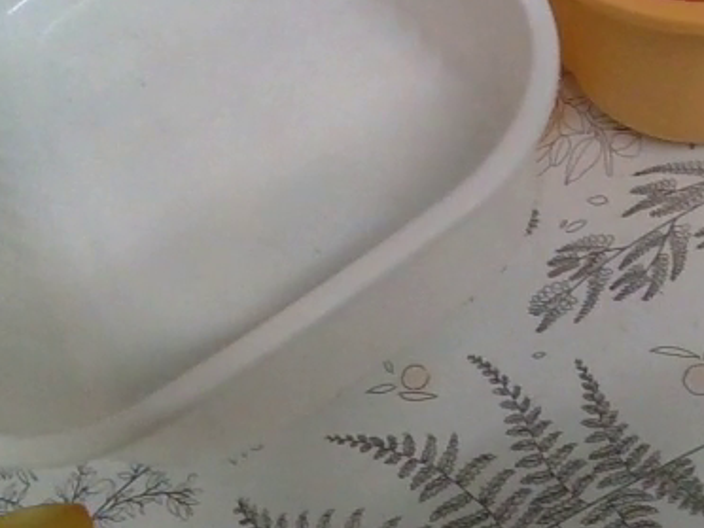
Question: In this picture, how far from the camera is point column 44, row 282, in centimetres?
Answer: Close to 24.1 cm.

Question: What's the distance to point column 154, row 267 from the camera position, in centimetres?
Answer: 23.7 cm or so.

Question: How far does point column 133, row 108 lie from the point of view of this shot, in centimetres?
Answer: Somewhere near 27.1 cm.

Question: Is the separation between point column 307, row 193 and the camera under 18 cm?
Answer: No

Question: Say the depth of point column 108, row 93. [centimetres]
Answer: 27.8 cm from the camera.

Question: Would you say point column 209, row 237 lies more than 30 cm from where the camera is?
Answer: No

